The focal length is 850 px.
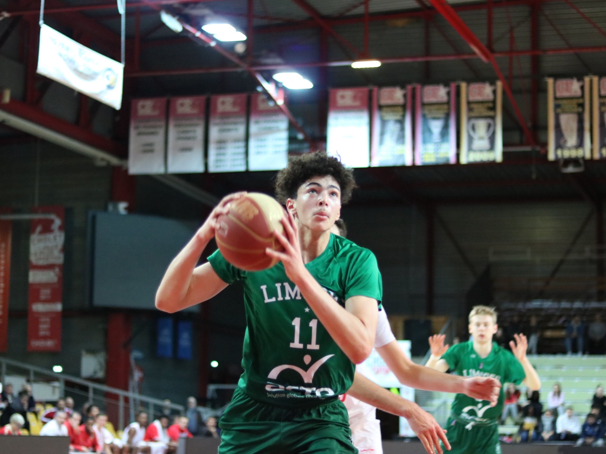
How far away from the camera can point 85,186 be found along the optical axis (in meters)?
26.2

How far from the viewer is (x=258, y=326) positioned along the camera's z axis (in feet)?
13.1

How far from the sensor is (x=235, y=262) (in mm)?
3587

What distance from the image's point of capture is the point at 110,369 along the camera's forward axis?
25.1 metres

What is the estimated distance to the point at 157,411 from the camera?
26.3 m

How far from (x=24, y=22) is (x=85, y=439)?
10393mm

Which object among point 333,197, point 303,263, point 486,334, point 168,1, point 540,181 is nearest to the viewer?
point 303,263

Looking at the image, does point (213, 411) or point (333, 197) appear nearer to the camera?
point (333, 197)

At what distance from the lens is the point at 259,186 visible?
31.3 meters

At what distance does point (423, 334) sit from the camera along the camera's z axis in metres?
28.2

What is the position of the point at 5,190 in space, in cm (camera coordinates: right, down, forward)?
(-970, -118, 2768)

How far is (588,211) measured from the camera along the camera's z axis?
3109 cm

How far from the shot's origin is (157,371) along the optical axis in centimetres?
2725

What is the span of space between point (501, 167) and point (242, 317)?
11793 mm

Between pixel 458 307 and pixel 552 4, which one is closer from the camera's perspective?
pixel 552 4

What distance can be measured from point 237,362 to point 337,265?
28.9 m

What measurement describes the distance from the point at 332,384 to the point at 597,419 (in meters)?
18.6

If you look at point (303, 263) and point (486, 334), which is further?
point (486, 334)

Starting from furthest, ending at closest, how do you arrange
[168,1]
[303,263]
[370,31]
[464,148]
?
[370,31], [464,148], [168,1], [303,263]

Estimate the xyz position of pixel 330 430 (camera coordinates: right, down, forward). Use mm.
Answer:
(122, 924, 3874)

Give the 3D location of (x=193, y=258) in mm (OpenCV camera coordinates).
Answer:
(-476, 135, 3709)

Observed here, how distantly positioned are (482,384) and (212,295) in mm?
1384

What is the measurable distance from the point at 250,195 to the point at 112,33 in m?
22.1
